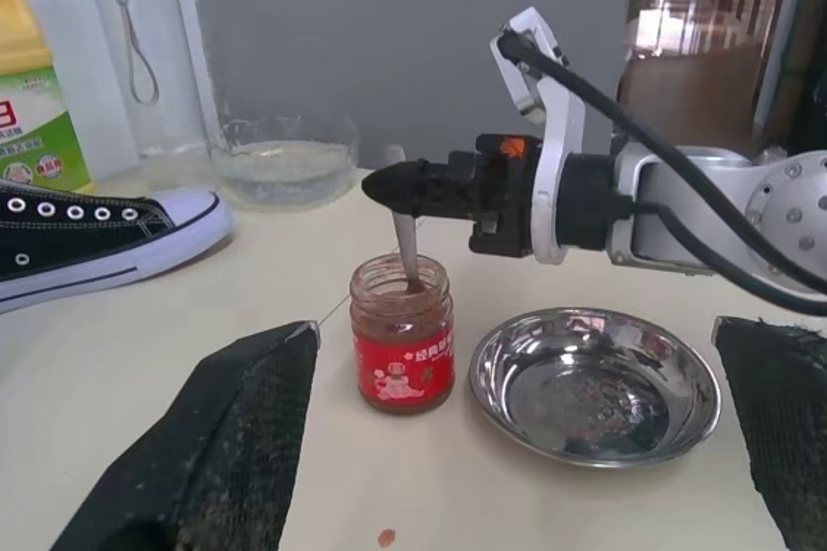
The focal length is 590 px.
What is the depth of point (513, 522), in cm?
28.0
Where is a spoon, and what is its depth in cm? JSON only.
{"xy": [406, 244], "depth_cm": 30.7}
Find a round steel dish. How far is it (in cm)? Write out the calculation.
Location: (594, 404)
Edge pixels: (471, 372), (720, 403)
Apparent size = sqrt((720 - 471)^2 + (403 - 372)^2) = 251 px
True size ≈ 14.0 cm
Distance from the camera = focal length * true size / apparent size = 590 * 14.0 / 251 = 32.9 cm
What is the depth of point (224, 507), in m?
0.064
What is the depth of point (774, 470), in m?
0.083
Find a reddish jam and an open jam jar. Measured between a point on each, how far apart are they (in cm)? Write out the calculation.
Reddish jam: at (400, 290), depth ≈ 31.2 cm
Open jam jar: at (400, 335), depth ≈ 31.1 cm
Offset in the image plane ≈ 2.4 cm
Depth offset = 31.2 - 31.1 = 0.1 cm
Straight-line distance = sqrt(offset in the image plane^2 + depth offset^2) = sqrt(2.4^2 + 0.1^2) = 2.4 cm
